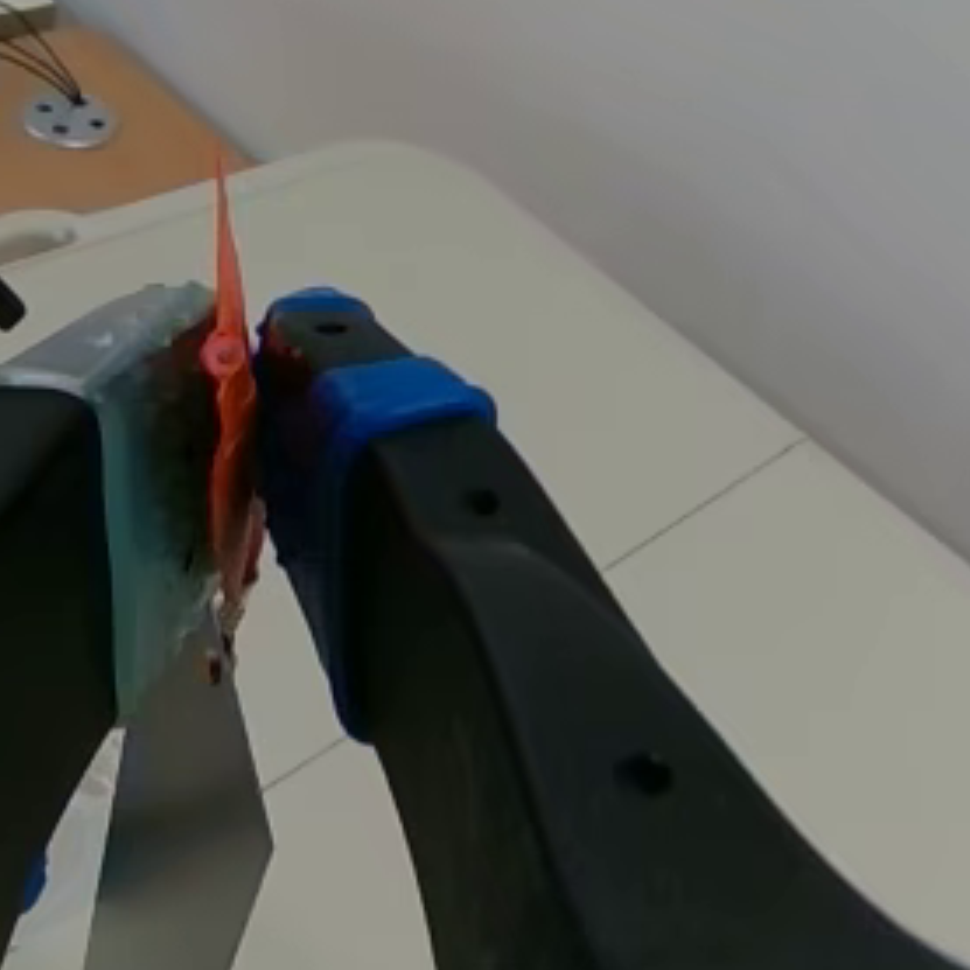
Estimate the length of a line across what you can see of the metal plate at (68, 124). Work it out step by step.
Actual size ≈ 7.3 cm
Opposite edges: (22, 116), (116, 126)
Size in pixels = √((116 − 22)² + (126 − 116)²) = 95 px
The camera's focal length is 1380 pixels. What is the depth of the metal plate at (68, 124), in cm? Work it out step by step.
Depth = focal length × actual size ÷ size in pixels = 1380 × 7.3 ÷ 95 = 106.0 cm
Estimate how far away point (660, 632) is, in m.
0.524
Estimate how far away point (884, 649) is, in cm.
54.3
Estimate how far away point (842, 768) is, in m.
0.494
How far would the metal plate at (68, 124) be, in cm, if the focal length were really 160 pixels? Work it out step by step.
Depth = focal length × actual size ÷ size in pixels = 160 × 7.3 ÷ 95 = 12.3 cm
